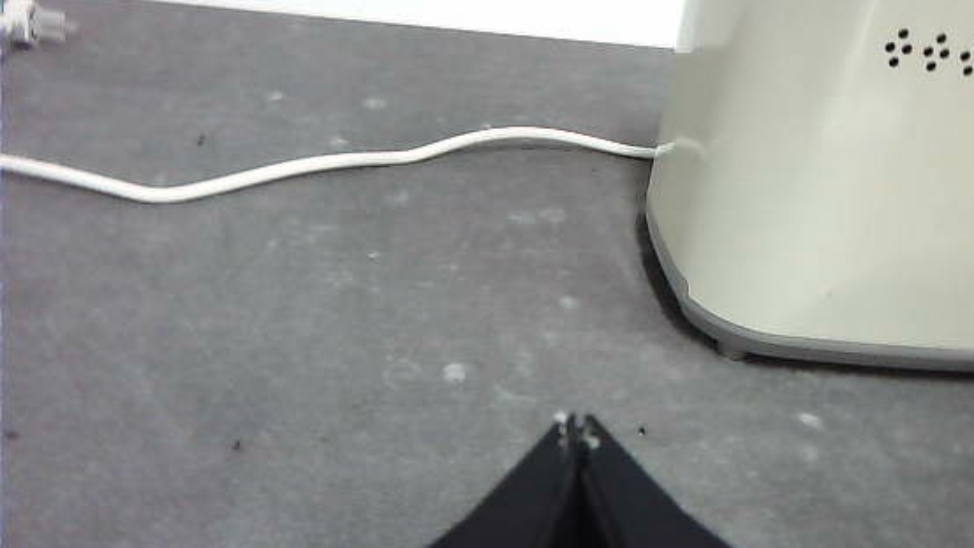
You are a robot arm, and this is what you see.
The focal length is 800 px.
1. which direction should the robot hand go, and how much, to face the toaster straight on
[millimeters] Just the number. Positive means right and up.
+114, +6
